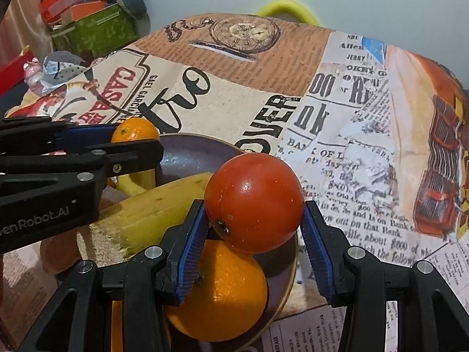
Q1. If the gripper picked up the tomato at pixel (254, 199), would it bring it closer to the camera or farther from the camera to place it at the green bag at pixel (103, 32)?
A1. farther

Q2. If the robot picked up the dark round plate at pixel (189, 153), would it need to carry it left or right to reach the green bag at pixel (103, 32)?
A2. left

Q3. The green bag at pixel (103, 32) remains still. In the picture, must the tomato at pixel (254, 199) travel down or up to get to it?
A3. up

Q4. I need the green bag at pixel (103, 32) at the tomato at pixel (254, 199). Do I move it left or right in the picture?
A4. right

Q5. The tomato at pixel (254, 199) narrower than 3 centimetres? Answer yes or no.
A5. No.

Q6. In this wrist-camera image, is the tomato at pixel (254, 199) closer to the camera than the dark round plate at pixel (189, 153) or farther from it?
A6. closer

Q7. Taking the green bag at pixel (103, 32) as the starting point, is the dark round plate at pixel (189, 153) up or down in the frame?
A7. down

